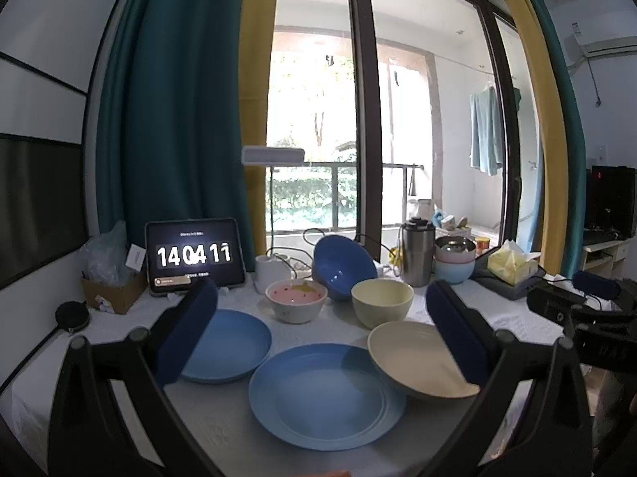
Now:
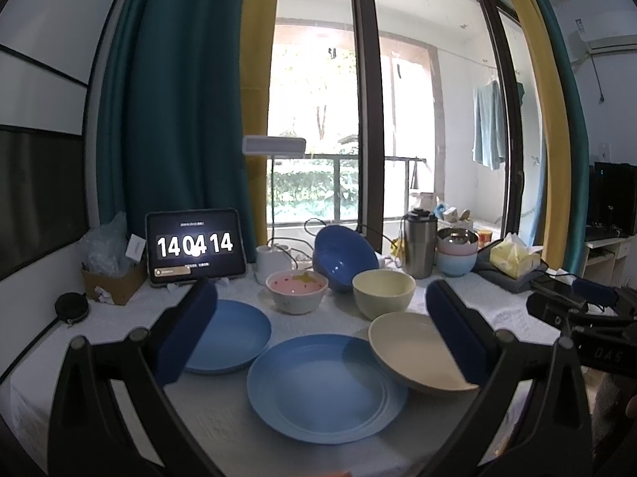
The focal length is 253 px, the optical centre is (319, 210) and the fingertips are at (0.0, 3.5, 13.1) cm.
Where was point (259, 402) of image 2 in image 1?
[260, 410]
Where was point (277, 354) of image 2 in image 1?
[277, 363]
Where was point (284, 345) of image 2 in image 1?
[284, 354]
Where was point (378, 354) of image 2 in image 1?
[376, 363]
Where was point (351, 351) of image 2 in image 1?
[351, 360]
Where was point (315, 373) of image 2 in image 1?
[314, 381]
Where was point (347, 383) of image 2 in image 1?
[346, 390]
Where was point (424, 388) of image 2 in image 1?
[423, 395]
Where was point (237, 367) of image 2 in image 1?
[238, 376]
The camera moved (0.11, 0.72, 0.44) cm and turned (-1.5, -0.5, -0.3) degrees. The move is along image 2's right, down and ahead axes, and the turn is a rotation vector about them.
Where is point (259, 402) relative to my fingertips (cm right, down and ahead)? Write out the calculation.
Same point in image 1: (260, 410)
Lens distortion: too large to triangulate
Estimated depth: about 22.0 cm
Right of the camera: about -6.8 cm
Down from the camera: about 22.0 cm
From the fingertips = (right, down, depth) - fingertips = (-6.8, 22.0, 22.0) - (0.0, 3.5, 13.1) = (-6.8, 18.5, 8.9) cm
Would the fingertips close on that exact spot? no
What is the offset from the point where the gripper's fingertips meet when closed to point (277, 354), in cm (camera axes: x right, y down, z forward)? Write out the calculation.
Same point in image 1: (277, 363)
Lens distortion: too large to triangulate
Estimated depth: about 30.8 cm
Right of the camera: about -5.8 cm
Down from the camera: about 20.2 cm
From the fingertips = (right, down, depth) - fingertips = (-5.8, 20.2, 30.8) - (0.0, 3.5, 13.1) = (-5.8, 16.7, 17.7) cm
Would the fingertips close on that exact spot? no
